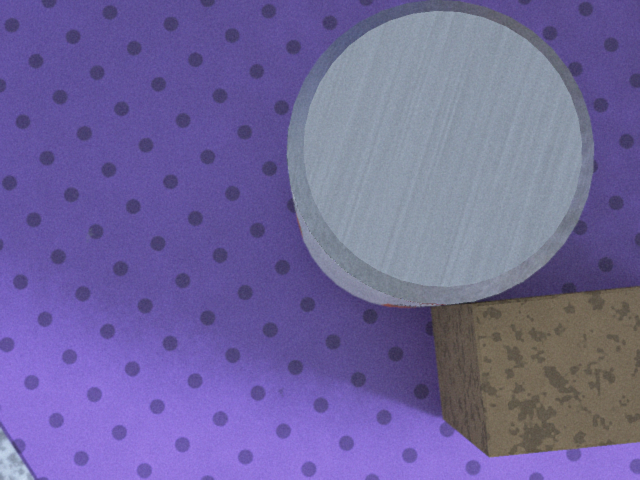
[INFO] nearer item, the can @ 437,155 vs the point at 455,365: the can @ 437,155
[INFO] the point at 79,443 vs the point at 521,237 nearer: the point at 521,237
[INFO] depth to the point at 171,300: 34.0 cm
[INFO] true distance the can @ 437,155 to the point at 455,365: 8.2 cm
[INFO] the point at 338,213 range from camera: 23.2 cm
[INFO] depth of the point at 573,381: 24.6 cm
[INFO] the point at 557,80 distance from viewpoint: 23.4 cm
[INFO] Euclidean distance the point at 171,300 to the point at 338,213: 12.5 cm
